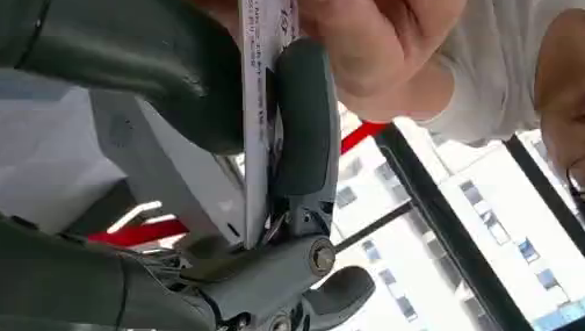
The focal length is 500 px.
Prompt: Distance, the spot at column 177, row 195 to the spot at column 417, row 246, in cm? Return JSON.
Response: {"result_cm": 252}

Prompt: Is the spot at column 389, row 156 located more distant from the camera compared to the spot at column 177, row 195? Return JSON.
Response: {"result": true}

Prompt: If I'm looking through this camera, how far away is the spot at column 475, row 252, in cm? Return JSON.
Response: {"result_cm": 326}

